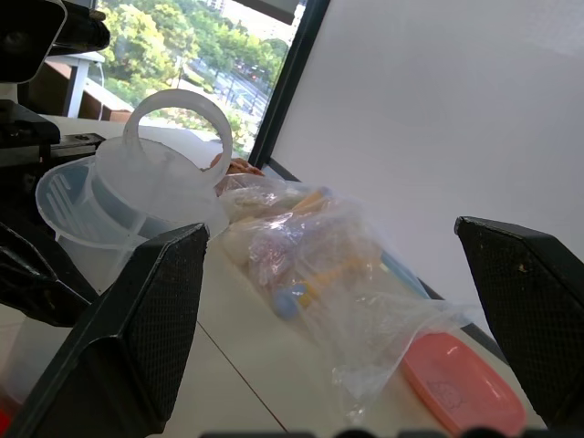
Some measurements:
<question>Estimate the camera's range to the point at (382, 328). I need it in cm.</question>
<answer>around 40.9 centimetres</answer>
<question>whats closer to the camera the point at (540, 367) or the point at (64, 294)</question>
<answer>the point at (540, 367)</answer>
<question>Which object, the point at (37, 156) or the point at (16, 253), has more distance to the camera?</question>
<answer>the point at (37, 156)</answer>
<question>Can you tell me which is farther away, the point at (124, 166) or the point at (318, 357)?</question>
<answer>the point at (318, 357)</answer>
